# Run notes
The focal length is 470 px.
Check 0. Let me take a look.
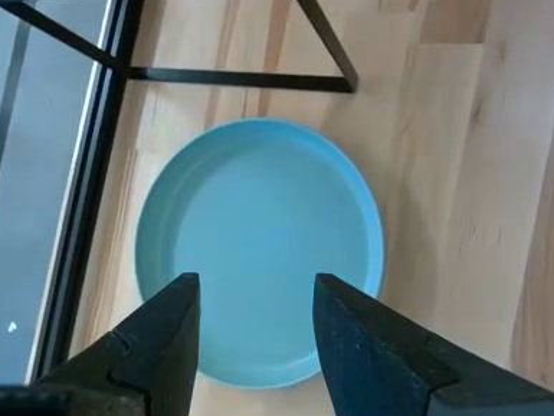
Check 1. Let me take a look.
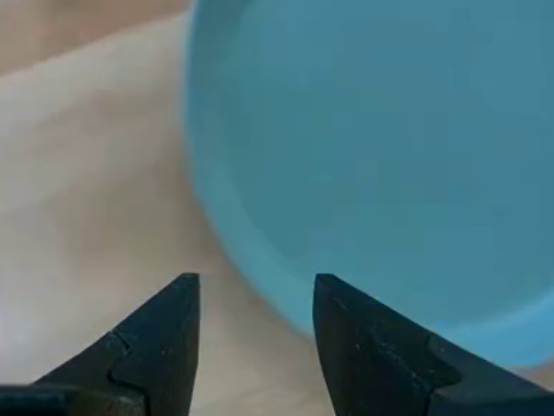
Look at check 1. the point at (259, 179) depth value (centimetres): 16
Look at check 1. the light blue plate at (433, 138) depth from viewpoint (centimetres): 18
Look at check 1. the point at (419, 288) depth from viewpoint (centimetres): 18
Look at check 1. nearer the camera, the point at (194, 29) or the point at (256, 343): point at (194, 29)
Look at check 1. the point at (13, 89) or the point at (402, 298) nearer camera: point at (13, 89)
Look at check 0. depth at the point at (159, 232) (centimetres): 36
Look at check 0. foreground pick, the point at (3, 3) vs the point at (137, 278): point at (3, 3)
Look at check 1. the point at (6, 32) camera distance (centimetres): 14
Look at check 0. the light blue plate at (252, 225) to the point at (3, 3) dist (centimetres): 22
